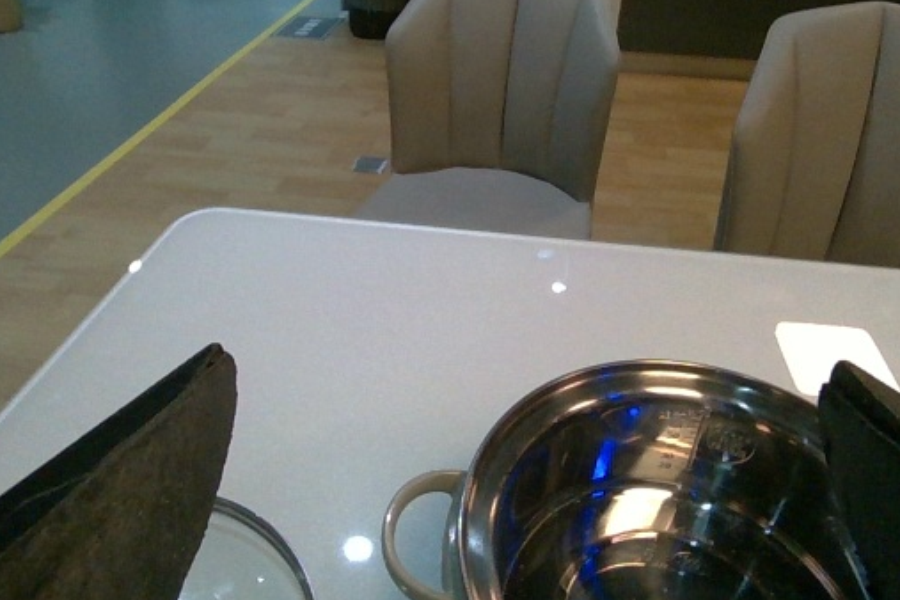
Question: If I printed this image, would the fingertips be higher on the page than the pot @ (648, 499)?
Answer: yes

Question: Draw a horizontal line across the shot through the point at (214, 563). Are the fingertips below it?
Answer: no

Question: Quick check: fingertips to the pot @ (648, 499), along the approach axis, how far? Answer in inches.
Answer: 8.0 in

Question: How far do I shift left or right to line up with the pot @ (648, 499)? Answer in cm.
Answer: 10.3 cm right

